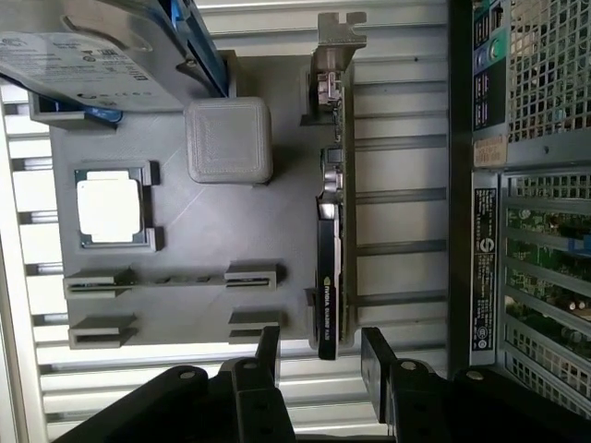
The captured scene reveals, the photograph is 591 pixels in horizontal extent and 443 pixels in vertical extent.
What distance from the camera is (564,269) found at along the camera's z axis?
18.9 cm

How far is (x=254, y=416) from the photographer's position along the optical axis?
8.3 centimetres

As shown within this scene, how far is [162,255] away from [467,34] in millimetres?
260

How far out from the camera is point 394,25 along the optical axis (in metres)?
0.259

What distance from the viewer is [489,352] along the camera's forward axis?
26.6cm

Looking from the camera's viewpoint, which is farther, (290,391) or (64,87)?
(290,391)

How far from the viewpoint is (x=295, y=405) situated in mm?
291

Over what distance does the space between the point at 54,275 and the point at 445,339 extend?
0.305 metres

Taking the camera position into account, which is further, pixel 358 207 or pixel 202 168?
pixel 358 207

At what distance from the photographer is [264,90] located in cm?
25.6

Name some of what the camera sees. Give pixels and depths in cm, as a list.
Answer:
- square processor chip [110,208]: 24.9 cm
- hard drive [82,55]: 15.6 cm
- gpu [333,231]: 19.3 cm
- grey fixture tray [185,240]: 26.6 cm

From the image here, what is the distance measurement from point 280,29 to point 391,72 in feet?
0.282

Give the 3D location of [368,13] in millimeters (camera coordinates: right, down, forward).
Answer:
(52, -151, 258)

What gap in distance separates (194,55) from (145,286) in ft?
0.526

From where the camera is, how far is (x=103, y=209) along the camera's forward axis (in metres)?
0.249

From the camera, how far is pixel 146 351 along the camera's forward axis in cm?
28.1

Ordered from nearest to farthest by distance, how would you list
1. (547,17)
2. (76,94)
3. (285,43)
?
(547,17) < (76,94) < (285,43)

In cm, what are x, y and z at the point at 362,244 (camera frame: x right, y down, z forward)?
(5.0, 1.4, 27.6)
